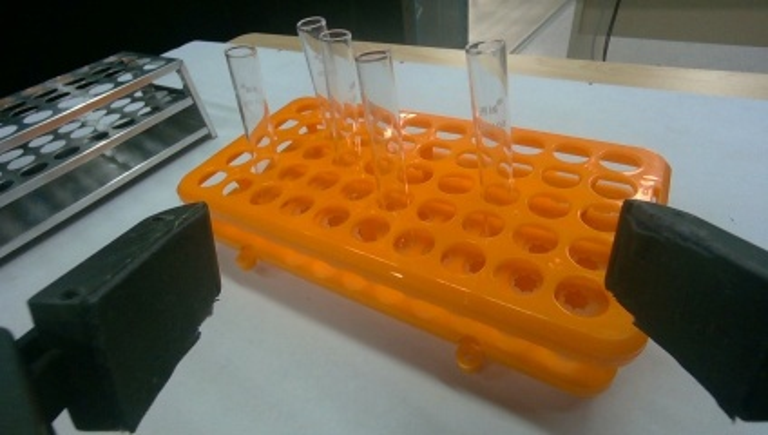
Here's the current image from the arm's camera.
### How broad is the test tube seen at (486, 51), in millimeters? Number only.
14

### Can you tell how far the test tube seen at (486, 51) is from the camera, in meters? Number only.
0.145

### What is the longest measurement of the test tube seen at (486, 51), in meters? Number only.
0.072

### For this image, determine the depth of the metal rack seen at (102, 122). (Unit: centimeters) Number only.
31.6

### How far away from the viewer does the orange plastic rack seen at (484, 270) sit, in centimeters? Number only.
15.3

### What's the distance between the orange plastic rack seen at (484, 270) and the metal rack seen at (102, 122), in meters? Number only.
0.328

